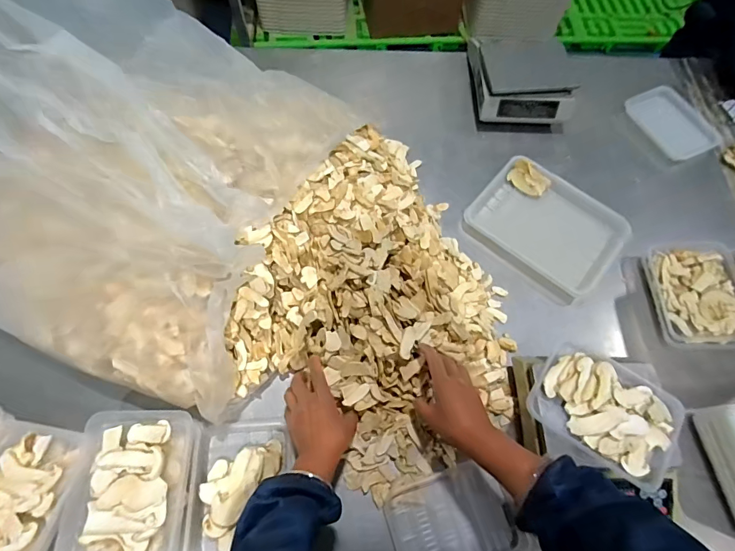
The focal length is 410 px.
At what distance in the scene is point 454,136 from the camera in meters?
0.88

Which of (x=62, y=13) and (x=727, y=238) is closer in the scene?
(x=62, y=13)

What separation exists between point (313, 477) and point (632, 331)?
0.59m

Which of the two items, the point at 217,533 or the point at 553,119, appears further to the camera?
the point at 553,119

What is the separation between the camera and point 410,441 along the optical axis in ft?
2.01

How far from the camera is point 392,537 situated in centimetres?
57.0

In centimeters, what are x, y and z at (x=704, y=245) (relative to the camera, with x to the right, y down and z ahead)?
(64.8, -5.8, 78.2)

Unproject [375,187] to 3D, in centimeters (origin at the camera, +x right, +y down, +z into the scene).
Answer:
(1.4, -15.0, 69.1)

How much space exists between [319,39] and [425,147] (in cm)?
146.9

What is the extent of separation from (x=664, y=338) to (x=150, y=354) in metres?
0.82

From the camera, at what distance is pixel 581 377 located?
0.56 meters

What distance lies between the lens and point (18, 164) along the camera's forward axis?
548 mm

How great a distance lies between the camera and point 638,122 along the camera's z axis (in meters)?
0.90

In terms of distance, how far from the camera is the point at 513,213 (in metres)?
0.80

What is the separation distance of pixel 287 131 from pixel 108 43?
0.33 metres

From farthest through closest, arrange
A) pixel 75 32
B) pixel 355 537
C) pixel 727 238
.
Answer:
pixel 727 238
pixel 75 32
pixel 355 537

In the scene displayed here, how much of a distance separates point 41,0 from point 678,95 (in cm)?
124.0

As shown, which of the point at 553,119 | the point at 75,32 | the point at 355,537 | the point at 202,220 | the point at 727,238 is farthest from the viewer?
the point at 553,119

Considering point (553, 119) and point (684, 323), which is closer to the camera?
point (684, 323)

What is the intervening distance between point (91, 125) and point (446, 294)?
0.57 metres

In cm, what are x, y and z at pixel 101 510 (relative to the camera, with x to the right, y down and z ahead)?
(-32.3, 28.4, 49.3)

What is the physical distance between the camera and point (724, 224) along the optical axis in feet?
2.52

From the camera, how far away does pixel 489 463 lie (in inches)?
18.38
